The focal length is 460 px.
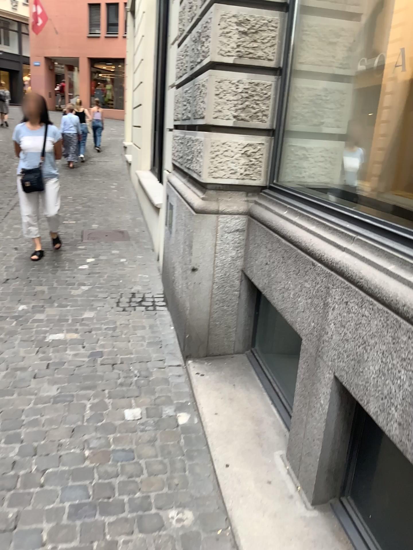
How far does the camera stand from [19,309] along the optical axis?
363 centimetres

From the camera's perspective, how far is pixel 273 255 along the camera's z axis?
225 cm

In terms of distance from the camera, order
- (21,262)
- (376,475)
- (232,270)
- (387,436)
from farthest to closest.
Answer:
(21,262) > (232,270) > (376,475) > (387,436)

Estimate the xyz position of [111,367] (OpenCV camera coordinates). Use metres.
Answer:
(-0.58, 0.61, 2.83)

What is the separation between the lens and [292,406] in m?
1.87

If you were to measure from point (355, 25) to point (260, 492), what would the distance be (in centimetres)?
248

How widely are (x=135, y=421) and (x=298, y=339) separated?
93 cm

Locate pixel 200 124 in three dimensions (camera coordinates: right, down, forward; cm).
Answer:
(-3, -82, 260)

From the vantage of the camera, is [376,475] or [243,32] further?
[243,32]

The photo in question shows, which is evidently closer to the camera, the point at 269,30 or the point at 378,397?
the point at 378,397

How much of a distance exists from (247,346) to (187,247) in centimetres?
76

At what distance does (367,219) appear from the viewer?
1.71 meters

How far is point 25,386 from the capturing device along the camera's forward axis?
2.56m

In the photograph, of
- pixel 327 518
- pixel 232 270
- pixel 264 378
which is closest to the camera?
pixel 327 518

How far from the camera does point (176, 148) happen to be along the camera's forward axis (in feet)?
12.0

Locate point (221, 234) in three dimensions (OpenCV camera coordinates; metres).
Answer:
(0.09, -0.21, 2.71)

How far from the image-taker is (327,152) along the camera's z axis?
278 cm

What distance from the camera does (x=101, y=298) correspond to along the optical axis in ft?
13.1

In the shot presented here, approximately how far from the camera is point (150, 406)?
2439 millimetres

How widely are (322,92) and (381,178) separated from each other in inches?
60.0

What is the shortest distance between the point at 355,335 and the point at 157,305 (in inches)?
105

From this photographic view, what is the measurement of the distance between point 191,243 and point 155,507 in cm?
153
